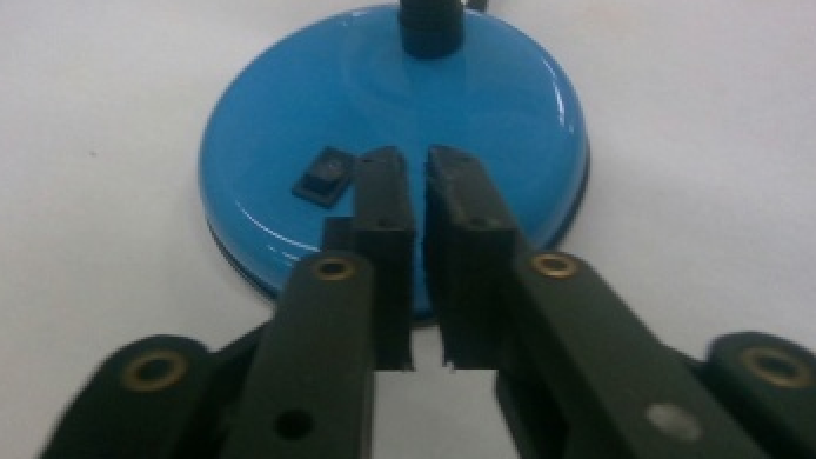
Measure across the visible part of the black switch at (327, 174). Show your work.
Actual size ≈ 1.9 cm
Edges: (310, 201), (343, 152)
Size in pixels = √((343 - 310)² + (201 - 152)²) = 59 px
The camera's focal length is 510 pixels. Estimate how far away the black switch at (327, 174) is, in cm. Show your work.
Depth = focal length × actual size / size in pixels = 510 × 1.9 / 59 = 16.4 cm
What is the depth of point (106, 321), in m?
0.17
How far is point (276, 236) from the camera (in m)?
0.15
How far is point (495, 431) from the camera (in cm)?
13.3
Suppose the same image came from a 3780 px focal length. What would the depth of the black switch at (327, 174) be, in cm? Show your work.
Depth = focal length × actual size / size in pixels = 3780 × 1.9 / 59 = 121.7 cm
